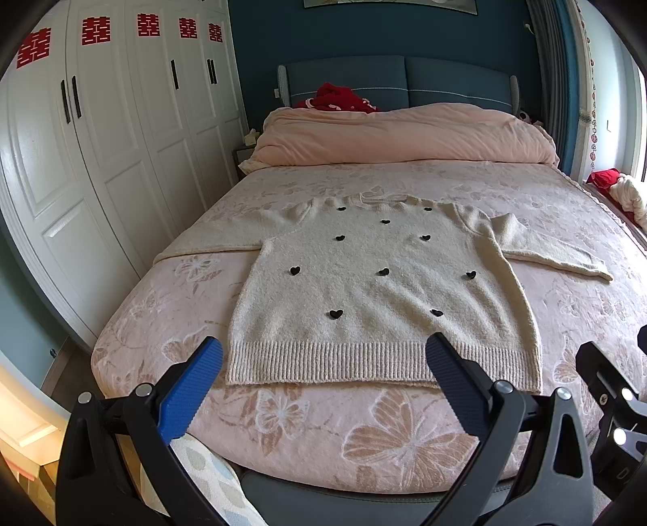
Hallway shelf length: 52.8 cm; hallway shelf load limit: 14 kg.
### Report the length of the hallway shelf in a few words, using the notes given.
52.8 cm

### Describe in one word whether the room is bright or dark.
Bright

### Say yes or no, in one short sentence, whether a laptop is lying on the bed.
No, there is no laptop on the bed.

### How much more distant from the viewpoint is the rolled pink duvet located at [404, 134] than the bed located at [307, 441]? Answer in a sentence.
Measured from the camera, the rolled pink duvet located at [404, 134] sits behind the bed located at [307, 441] by 70.7 centimetres.

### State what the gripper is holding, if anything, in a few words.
Nothing; the grippers are empty.

